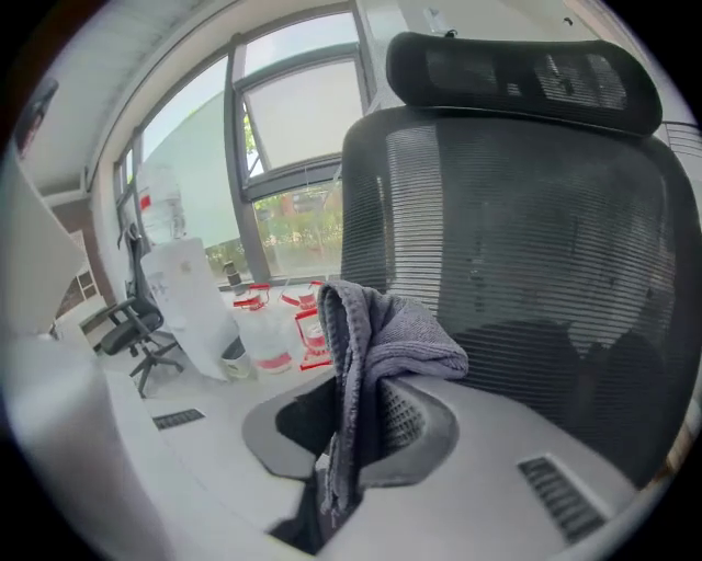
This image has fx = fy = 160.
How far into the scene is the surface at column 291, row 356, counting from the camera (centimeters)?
75.1 cm
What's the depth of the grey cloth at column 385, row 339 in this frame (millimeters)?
89 mm
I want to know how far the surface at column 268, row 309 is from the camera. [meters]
0.711 m
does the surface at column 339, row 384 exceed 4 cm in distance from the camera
Yes
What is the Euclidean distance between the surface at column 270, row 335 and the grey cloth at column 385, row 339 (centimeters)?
75.1 cm
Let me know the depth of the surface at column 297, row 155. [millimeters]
915 mm
